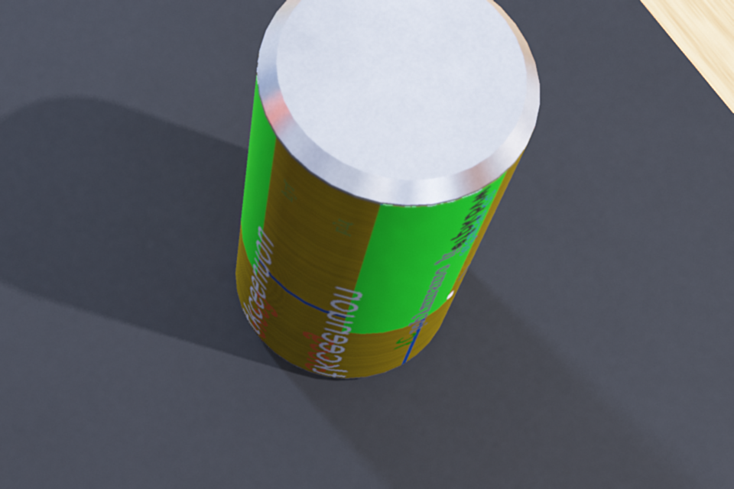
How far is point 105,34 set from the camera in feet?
1.470

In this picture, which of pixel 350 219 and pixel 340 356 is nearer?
pixel 350 219

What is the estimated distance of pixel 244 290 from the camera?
1.298 feet

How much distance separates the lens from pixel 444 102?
30.9cm

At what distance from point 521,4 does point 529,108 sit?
17.1cm

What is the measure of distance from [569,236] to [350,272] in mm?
124

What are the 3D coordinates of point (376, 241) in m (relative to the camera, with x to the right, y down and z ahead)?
(0.002, -0.001, 0.318)

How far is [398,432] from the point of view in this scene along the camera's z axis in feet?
1.321

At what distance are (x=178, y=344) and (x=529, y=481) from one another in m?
0.111

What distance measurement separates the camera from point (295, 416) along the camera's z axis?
1.314ft

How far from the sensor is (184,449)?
0.392 meters

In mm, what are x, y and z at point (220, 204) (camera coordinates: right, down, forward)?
(-46, -13, 427)

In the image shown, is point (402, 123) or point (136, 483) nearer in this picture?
point (402, 123)

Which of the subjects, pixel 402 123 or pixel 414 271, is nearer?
pixel 402 123

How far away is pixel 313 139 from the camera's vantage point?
30.1 cm

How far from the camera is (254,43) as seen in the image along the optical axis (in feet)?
1.490

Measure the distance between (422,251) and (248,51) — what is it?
152mm
